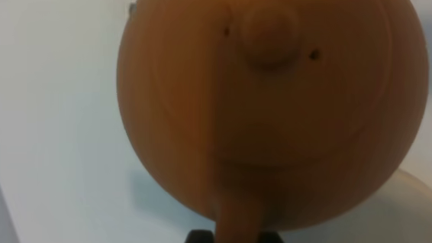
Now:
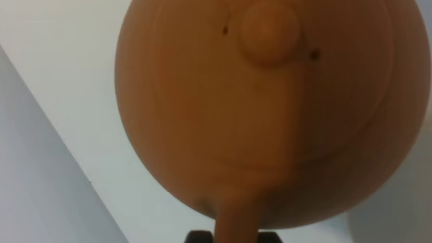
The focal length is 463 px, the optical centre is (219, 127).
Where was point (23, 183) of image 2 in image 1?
out of view
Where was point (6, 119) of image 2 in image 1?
out of view
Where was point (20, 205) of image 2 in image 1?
out of view
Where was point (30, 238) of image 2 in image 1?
out of view
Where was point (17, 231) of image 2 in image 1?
out of view
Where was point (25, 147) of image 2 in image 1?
out of view
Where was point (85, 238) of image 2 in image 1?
out of view
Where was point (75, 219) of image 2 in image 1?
out of view
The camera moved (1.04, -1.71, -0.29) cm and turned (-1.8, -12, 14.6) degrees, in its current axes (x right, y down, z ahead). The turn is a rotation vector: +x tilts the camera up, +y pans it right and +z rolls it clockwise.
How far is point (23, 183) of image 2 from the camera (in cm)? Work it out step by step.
Same point in image 1: out of view, so can't triangulate
Estimated depth ≈ 40.0 cm
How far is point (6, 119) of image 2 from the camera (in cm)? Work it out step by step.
Same point in image 1: out of view, so can't triangulate
Estimated depth ≈ 40.2 cm
